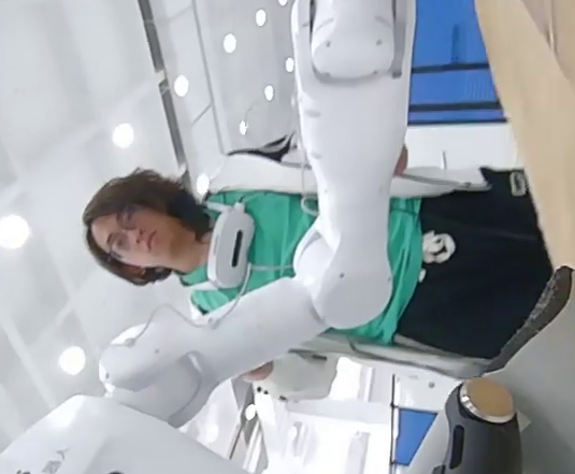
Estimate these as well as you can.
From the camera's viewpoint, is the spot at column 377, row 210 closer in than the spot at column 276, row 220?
Yep.

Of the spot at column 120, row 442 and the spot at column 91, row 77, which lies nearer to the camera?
The spot at column 120, row 442.

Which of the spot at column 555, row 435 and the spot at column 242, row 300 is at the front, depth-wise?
The spot at column 555, row 435.

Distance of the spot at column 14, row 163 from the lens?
~152.0 inches.

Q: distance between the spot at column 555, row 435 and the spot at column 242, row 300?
~23.3 inches.

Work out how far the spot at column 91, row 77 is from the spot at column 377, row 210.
~174.6 inches.

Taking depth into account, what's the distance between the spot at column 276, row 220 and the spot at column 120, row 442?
~21.9 inches.

